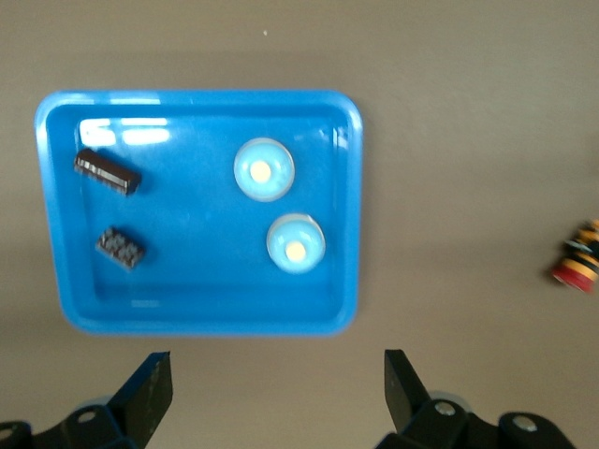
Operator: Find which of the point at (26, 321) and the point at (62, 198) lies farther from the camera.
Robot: point at (26, 321)
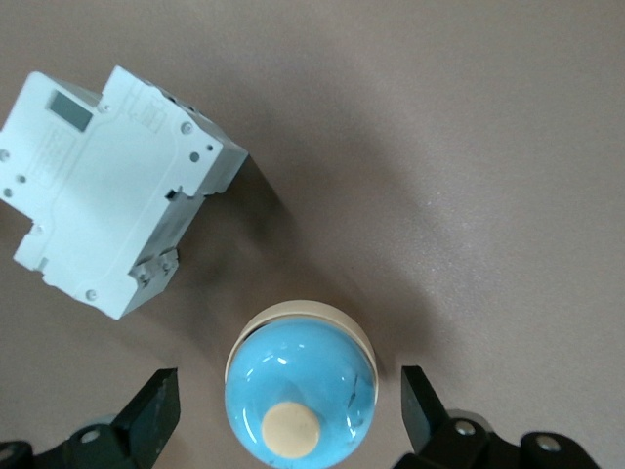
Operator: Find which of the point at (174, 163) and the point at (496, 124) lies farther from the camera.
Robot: point at (496, 124)
